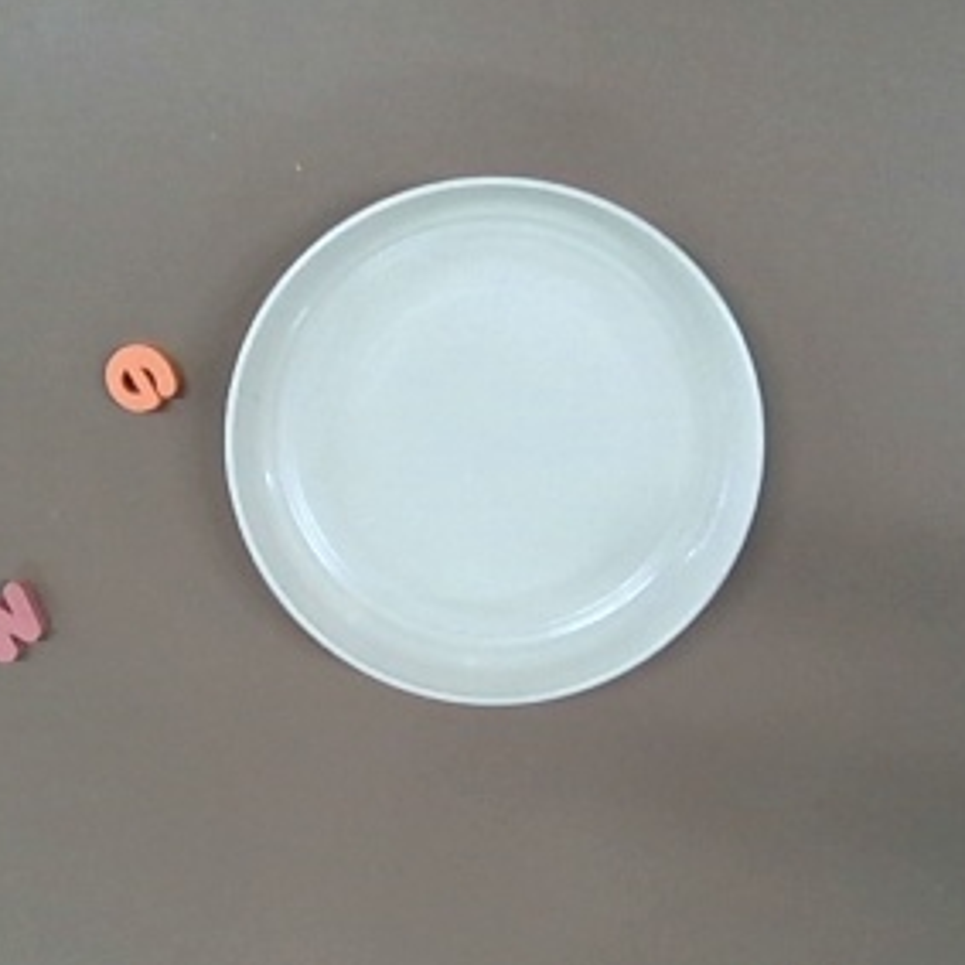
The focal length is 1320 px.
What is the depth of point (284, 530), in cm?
51.0
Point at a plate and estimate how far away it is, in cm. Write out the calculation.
Pixel: (499, 448)
Edges: (226, 441), (762, 441)
Size in the image = 762 - 226 = 536 px
True size ~ 19.9 cm
Distance from the camera = focal length * true size / size in the image = 1320 * 19.9 / 536 = 49.0 cm
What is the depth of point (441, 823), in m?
0.556
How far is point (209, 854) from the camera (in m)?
0.565
